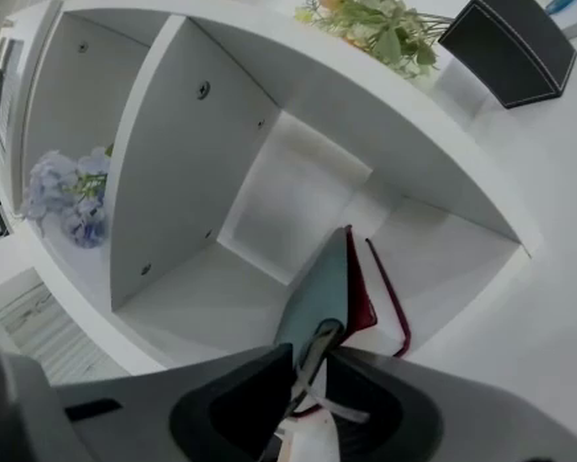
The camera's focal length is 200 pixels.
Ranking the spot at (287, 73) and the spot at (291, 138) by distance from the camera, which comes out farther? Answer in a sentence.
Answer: Ranking the spot at (287, 73) and the spot at (291, 138) by depth, the farther comes out as the spot at (291, 138).
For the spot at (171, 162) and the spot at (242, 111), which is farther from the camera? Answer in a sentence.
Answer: Looking at the spot at (171, 162) and the spot at (242, 111), the one further back is the spot at (242, 111).
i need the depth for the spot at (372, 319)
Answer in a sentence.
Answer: From the lens, the spot at (372, 319) is about 11 centimetres away.
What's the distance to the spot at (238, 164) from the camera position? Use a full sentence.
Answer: The distance between the camera and the spot at (238, 164) comes out to 28 centimetres.
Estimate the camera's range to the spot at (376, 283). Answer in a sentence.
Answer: In camera coordinates, the spot at (376, 283) has a depth of 17 centimetres.
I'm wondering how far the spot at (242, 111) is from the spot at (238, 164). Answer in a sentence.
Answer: A straight line from the spot at (238, 164) to the spot at (242, 111) would be 9 centimetres long.
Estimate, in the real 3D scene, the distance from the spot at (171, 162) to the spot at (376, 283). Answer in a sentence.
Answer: The Euclidean distance from the spot at (171, 162) to the spot at (376, 283) measures 21 centimetres.
